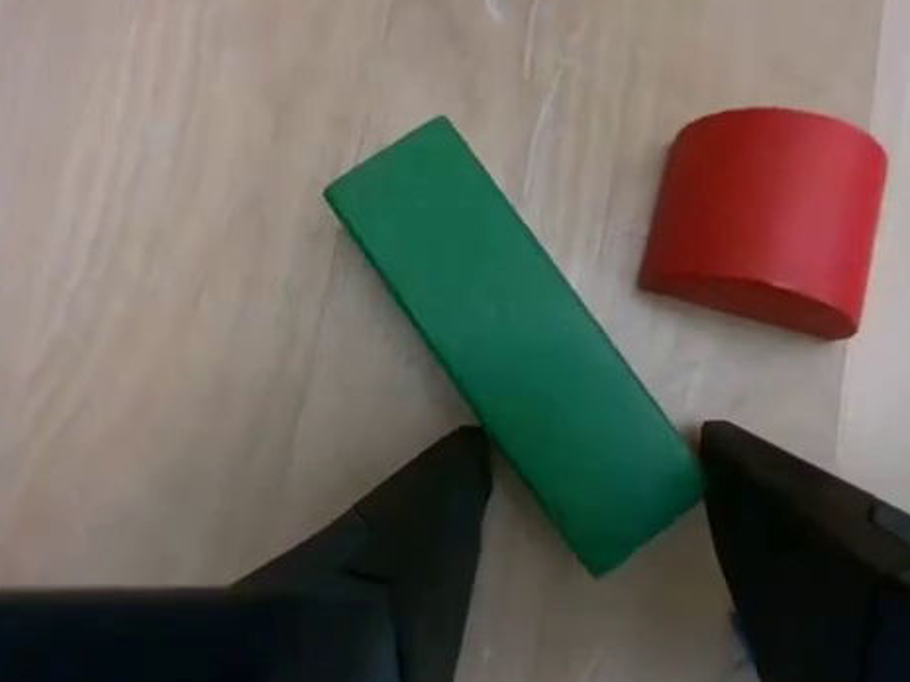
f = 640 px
> Should the end effector go left or right so it's aligned with the red block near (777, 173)?
Right
> How far should the fingers shift up or down, in the wrist frame, to be in line with the green bar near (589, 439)?
1.0 cm up
